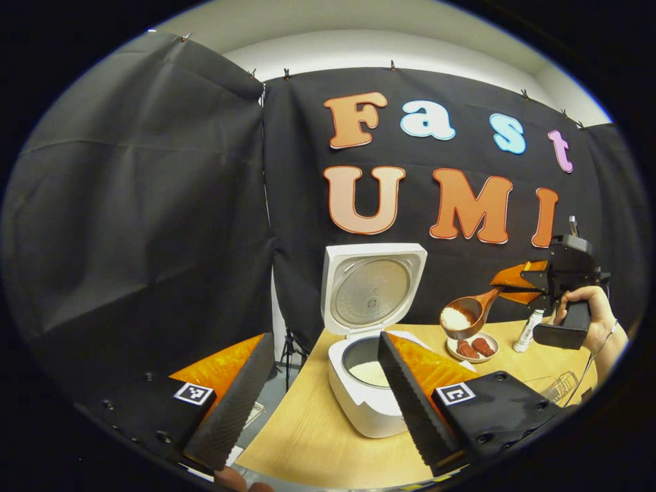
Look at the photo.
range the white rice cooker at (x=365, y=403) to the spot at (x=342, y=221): 77.4 centimeters
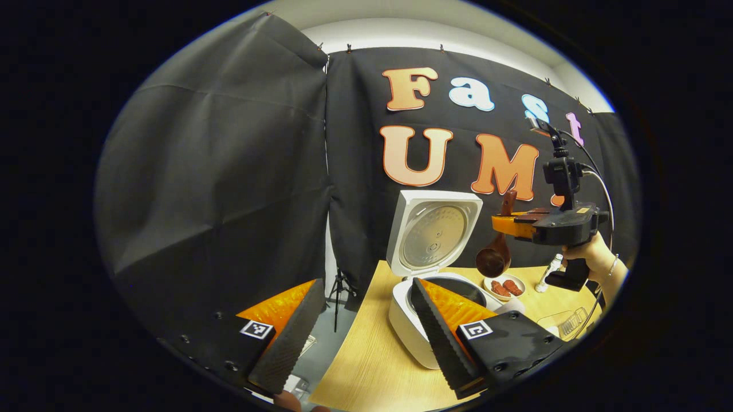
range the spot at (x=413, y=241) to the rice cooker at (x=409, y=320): 20.1 centimeters
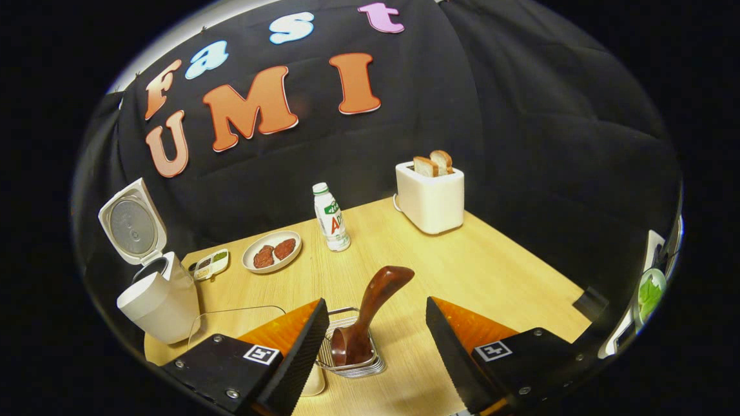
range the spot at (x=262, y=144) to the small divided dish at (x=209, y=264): 54.8 centimeters
